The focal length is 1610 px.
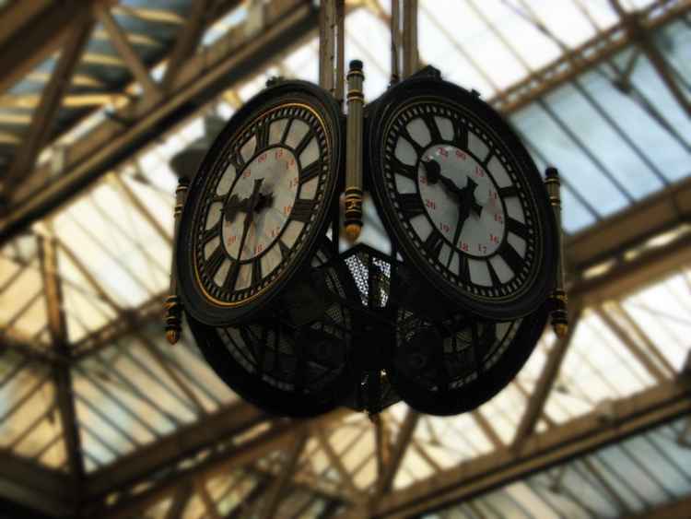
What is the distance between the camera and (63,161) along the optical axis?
1967 centimetres

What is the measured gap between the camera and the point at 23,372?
26.8 metres

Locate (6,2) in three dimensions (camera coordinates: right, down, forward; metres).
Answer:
(-3.72, -2.82, 17.66)

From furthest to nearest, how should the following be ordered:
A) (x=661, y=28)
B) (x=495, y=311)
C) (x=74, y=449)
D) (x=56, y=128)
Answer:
(x=74, y=449), (x=56, y=128), (x=661, y=28), (x=495, y=311)

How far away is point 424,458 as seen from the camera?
2706 cm

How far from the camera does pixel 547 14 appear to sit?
19.9 metres

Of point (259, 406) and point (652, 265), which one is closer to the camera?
point (259, 406)

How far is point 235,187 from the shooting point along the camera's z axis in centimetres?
845

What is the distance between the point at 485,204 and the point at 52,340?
63.4 ft

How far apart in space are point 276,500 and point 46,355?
186 inches

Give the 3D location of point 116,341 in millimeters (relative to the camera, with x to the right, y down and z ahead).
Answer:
(-3762, 1347, 26406)

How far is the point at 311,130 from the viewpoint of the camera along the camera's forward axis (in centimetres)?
810

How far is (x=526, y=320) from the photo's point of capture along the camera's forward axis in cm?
864

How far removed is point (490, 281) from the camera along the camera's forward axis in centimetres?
799

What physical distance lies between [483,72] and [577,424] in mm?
5255

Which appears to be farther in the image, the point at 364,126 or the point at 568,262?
the point at 568,262

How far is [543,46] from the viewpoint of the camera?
796 inches

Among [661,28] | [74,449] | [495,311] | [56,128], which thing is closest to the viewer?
[495,311]

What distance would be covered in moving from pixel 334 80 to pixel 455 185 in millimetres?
1045

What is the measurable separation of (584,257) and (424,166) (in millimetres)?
13253

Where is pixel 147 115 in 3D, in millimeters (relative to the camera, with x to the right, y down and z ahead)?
(-2225, -1618, 18094)

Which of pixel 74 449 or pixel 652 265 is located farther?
pixel 74 449

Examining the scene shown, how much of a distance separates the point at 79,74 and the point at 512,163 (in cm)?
1378
